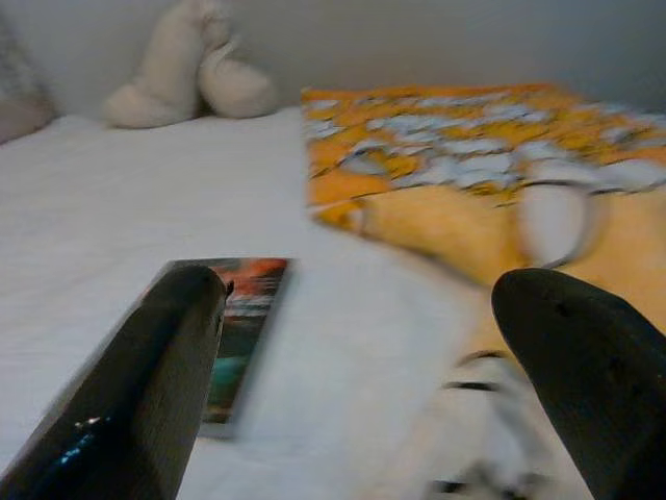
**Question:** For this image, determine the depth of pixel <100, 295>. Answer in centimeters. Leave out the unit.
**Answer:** 44.0

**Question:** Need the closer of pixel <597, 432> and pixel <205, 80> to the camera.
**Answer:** pixel <597, 432>

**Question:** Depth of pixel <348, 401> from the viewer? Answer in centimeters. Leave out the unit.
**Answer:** 30.4

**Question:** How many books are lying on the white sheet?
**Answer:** There is one book on the sheet.

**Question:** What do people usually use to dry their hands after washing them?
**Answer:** A towel.

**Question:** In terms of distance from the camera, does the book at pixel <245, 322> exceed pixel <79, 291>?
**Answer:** no

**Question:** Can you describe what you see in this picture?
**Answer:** A book lies on a white sheet between two dark gripper fingers, with an orange and yellow patterned cloth to the right and a pale stuffed shape against the wall behind.

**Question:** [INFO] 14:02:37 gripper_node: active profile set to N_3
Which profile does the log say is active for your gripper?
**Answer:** The active profile is N_3.

